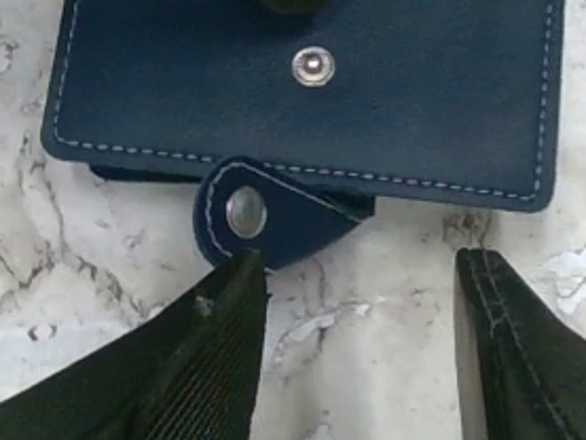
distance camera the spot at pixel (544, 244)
20.9 centimetres
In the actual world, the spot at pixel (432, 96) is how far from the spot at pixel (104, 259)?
7.9 centimetres
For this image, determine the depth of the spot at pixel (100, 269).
20.6 centimetres
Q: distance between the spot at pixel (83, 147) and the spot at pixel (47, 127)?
0.8 centimetres
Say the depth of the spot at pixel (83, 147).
18.7 centimetres
